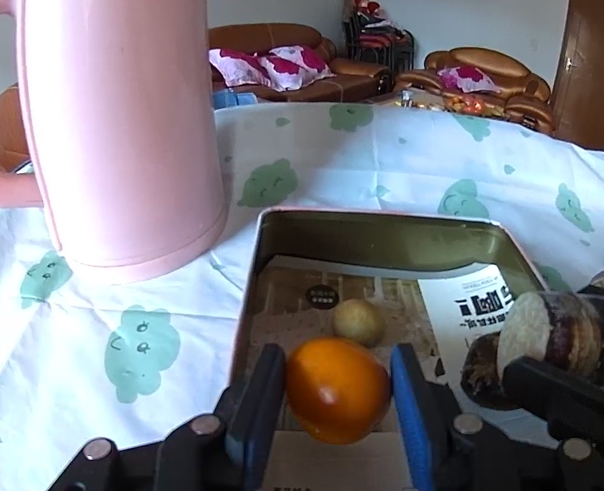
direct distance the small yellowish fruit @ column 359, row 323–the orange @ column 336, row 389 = 7.1 centimetres
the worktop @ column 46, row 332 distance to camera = 18.4 centimetres
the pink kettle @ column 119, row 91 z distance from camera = 17.5 centimetres
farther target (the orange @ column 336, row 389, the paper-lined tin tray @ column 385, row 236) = The paper-lined tin tray
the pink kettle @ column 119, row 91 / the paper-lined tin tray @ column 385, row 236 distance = 17.9 centimetres
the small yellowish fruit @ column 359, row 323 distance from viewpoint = 17.3 centimetres
